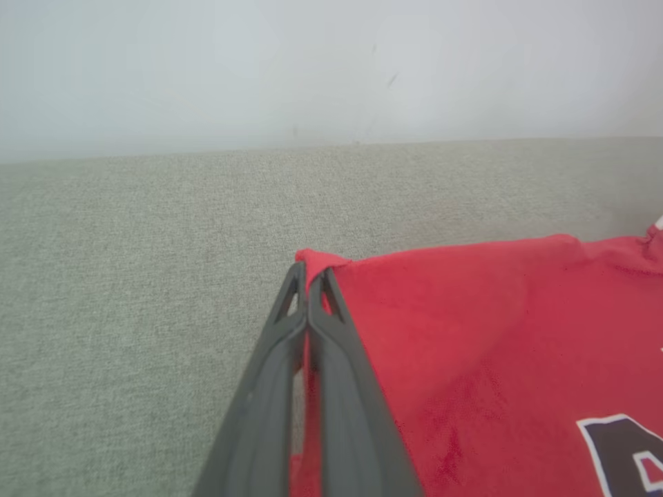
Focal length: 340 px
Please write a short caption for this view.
A gripper pinches the edge of a red cloth on a grey-green surface.
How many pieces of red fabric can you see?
I can see one piece of red fabric.
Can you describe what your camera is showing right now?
Dark gripper fingers are at the edge of a red cloth with a black and white design, lying on a grey-green surface with a pale area behind it.
Is the spot at pixel 8,228 nearer the camera than the wall at 304,68, or is it the reverse? Answer in a sentence.
Of the spot at pixel 8,228 and the wall at 304,68, nearest the camera position is the spot at pixel 8,228.
Is the spot at pixel 302,108 more than 20 cm from where the picture was taken? (Y/N)
Y
Pick the farther one: the spot at pixel 266,103 or the spot at pixel 152,313. Answer in a sentence.
Out of the spot at pixel 266,103 and the spot at pixel 152,313, the one further from the camera is the spot at pixel 266,103.
farther from camera: the spot at pixel 583,299 than the spot at pixel 3,141? (Y/N)
N
